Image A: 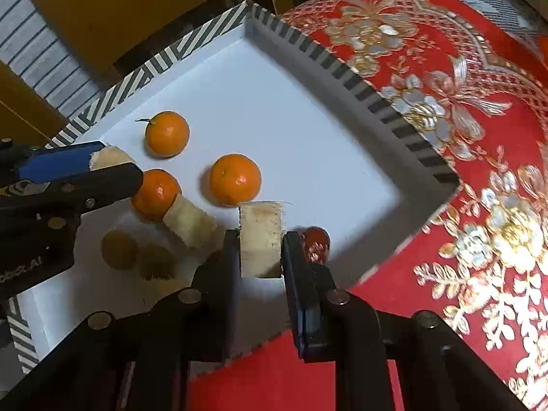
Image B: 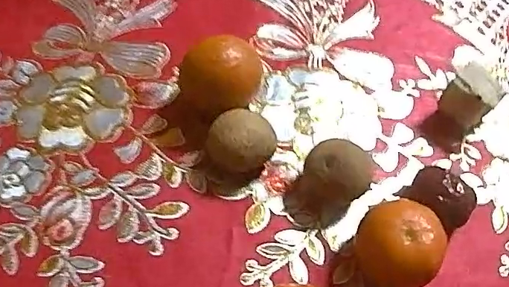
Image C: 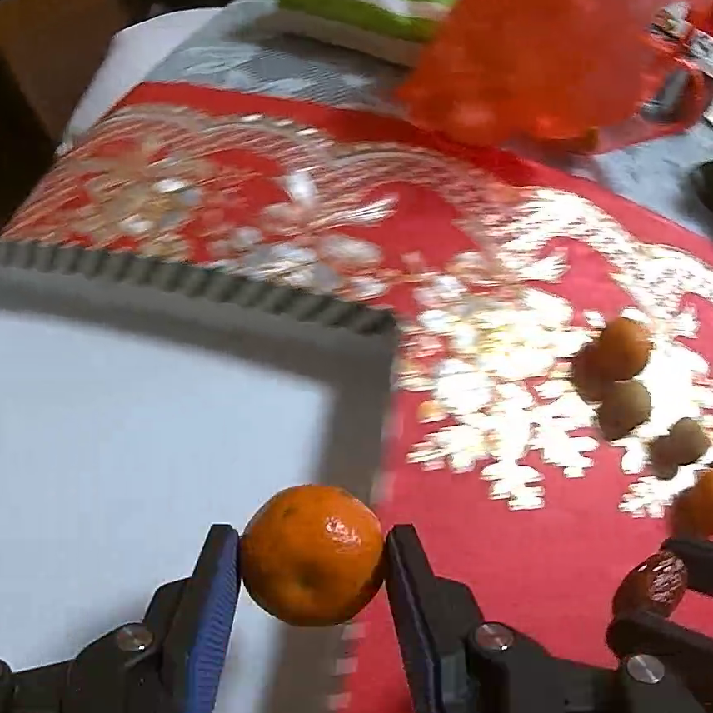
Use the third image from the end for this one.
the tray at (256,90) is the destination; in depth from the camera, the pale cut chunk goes farther
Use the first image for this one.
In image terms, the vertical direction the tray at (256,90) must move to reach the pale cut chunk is down.
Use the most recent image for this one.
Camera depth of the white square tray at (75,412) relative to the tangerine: farther.
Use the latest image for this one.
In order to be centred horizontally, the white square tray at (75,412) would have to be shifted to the right.
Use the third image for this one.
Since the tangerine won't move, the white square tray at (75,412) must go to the right in the image to meet it.
